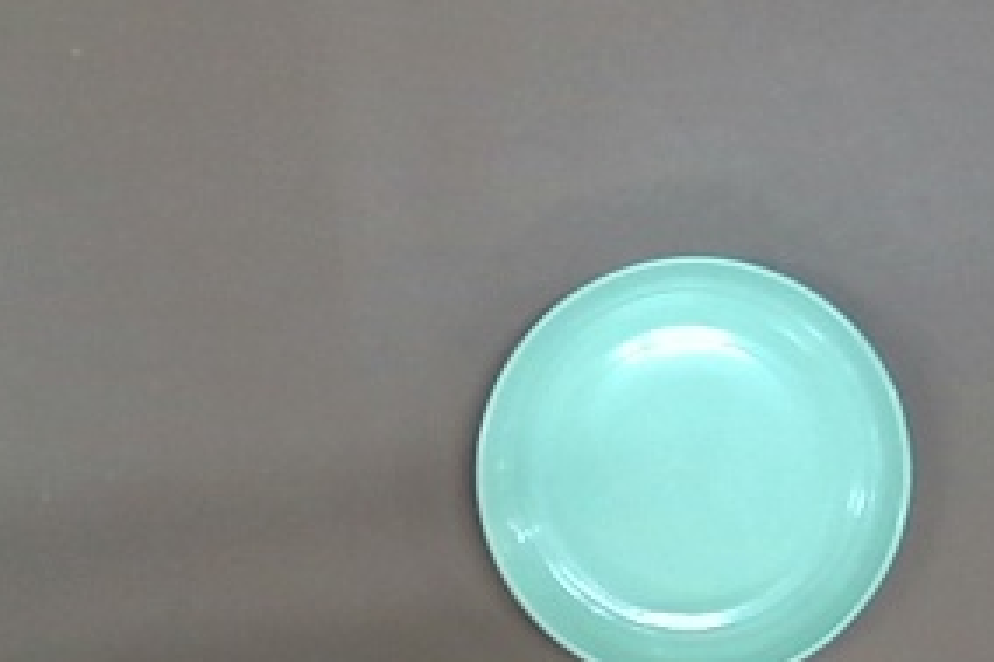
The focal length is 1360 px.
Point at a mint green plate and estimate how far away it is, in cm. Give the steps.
Position in the image: (691, 443)
Edge pixels: (477, 472), (908, 472)
Size in pixels = 908 - 477 = 431 px
Real size ~ 19.8 cm
Distance from the camera = focal length * real size / size in pixels = 1360 * 19.8 / 431 = 62.5 cm
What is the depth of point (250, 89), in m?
0.64
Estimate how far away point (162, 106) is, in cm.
63.8
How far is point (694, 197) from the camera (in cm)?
63.9
